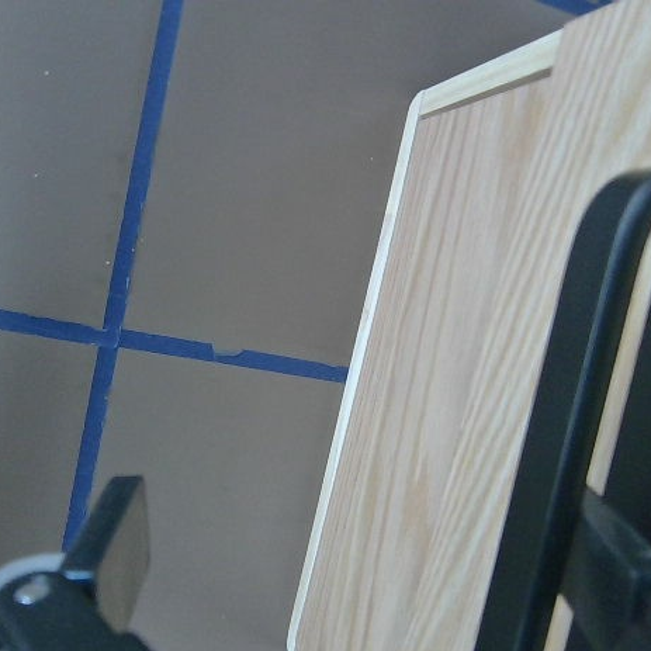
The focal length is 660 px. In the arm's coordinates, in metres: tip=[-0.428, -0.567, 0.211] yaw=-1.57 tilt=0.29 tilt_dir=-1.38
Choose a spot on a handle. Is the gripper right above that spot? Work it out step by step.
Handle: pixel (550, 423)
Going straight down, the gripper lands at: (218, 356)
Gap right in the image ~ 0.028 m
Gap up in the image ~ 0.026 m (as if seen from straight overhead; perspective puts the point's pixel below the landing spot)
Image right, in the arm's axes = (cos(yaw), sin(yaw)) = (cos(-1.57), sin(-1.57)) = (0.001, -1.000)
Image up, in the arm's axes = (-sin(yaw), cos(yaw)) = (1.000, 0.001)
Move = gap right * image right + gap up * image up = 0.028 * (0.001, -1.000) + 0.026 * (1.000, 0.001) = (0.026, -0.028) m
Target = tip + move = (-0.428, -0.567) + (0.026, -0.028) = (-0.402, -0.595) m
Distance to move = sqrt(0.026**2 + (-0.028)**2) = 0.038 m
Lined up (within 0.02 m)? 0.038 >= 0.02, so no
